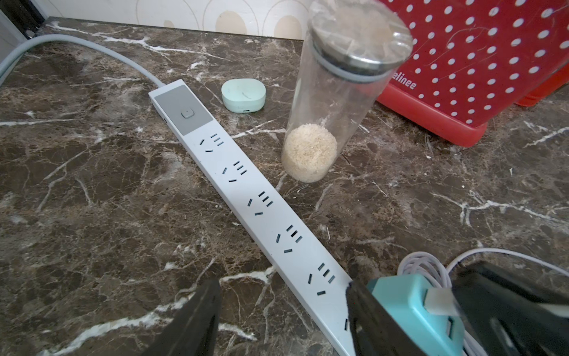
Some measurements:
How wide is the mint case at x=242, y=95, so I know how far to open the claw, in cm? Approx. 5.7cm
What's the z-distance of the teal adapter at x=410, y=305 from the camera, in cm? Approx. 11.5cm
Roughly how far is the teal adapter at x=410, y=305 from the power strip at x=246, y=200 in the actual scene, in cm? Approx. 14.3cm
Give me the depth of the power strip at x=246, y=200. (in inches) Approx. 7.7in
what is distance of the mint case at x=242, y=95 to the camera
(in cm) Approx. 26.1cm
